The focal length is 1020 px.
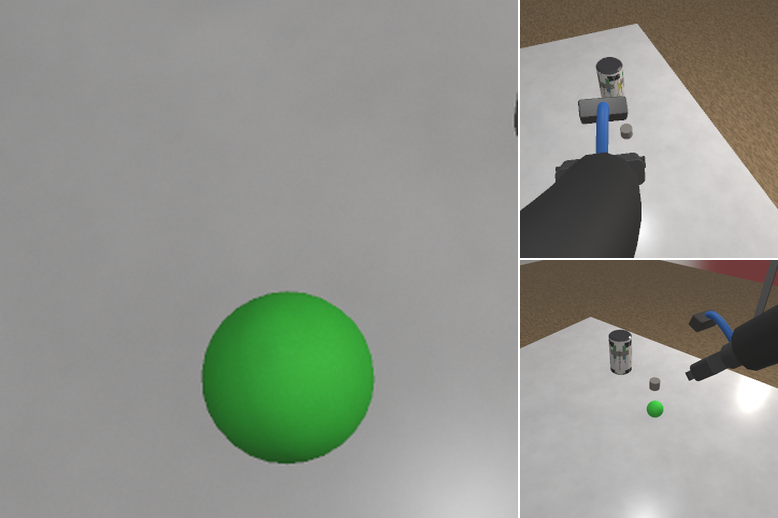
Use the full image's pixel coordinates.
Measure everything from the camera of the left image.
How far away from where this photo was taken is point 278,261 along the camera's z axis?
0.949ft

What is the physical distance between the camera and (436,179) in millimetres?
291

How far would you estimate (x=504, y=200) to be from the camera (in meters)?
0.285

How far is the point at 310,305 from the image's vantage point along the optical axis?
9.60 inches

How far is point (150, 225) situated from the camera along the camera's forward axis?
0.300 m

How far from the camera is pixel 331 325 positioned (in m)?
0.240
